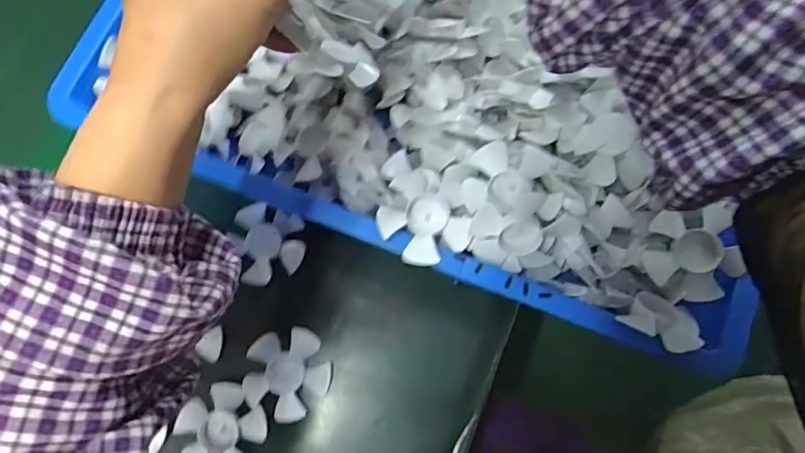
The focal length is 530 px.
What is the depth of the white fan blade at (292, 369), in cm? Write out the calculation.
Endpoints: (293, 327), (293, 423)
Actual size ~ 8.0 cm
Size in pixels = 423 - 327 = 96 px
Depth = focal length * actual size / size in pixels = 530 * 8.0 / 96 = 44.2 cm
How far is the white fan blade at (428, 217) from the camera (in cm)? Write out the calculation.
Endpoints: (393, 179), (461, 251)
Actual size ~ 7.4 cm
Size in pixels = sqrt((461 - 393)**2 + (251 - 179)**2) = 99 px
Depth = focal length * actual size / size in pixels = 530 * 7.4 / 99 = 39.6 cm
